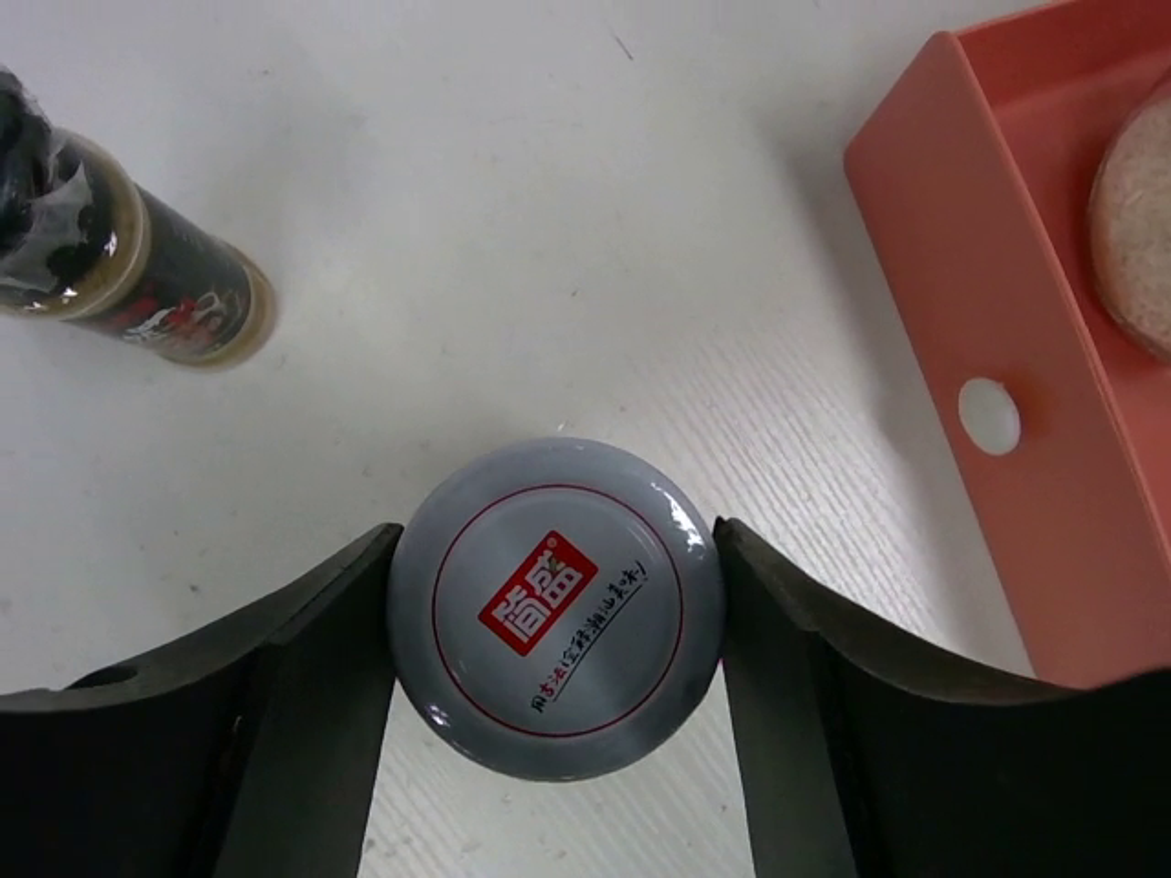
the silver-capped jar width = 5.8 cm.
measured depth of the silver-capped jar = 12.3 cm.
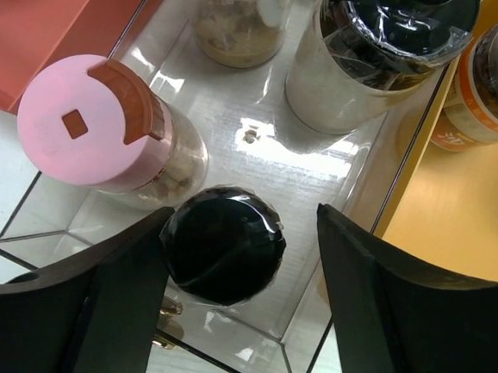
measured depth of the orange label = 17.4 cm.
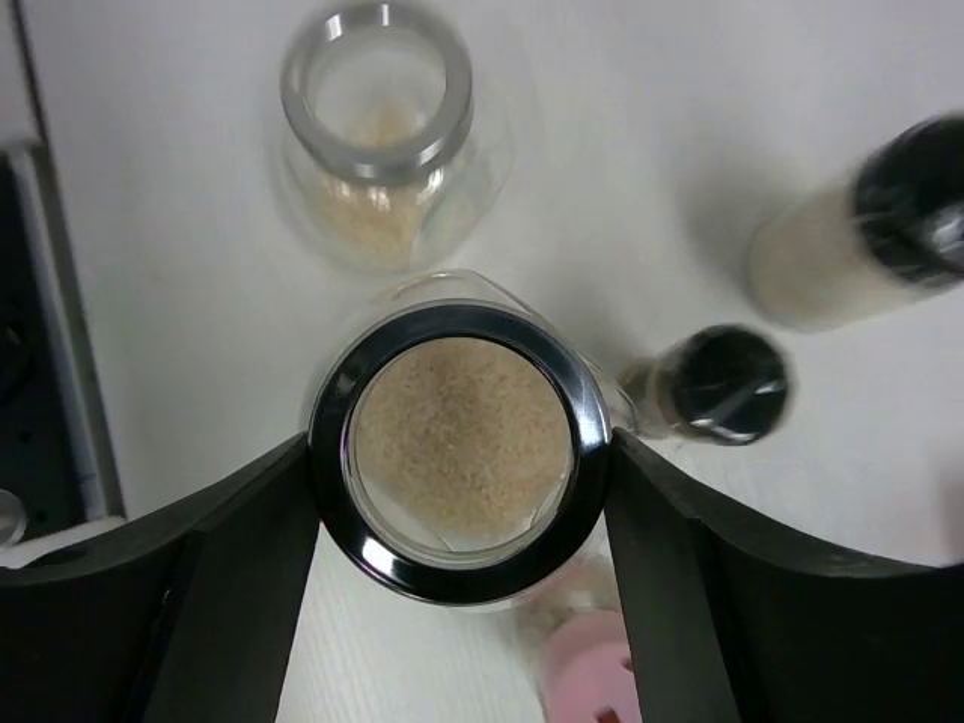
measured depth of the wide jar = 13.6 cm.
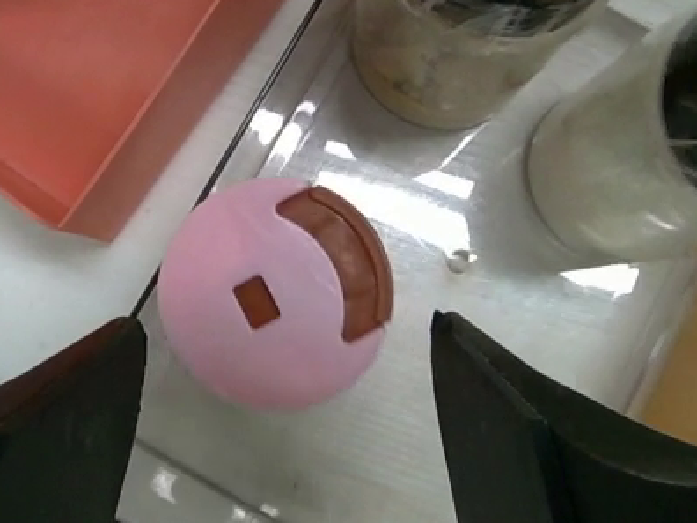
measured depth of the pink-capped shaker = 13.5 cm.
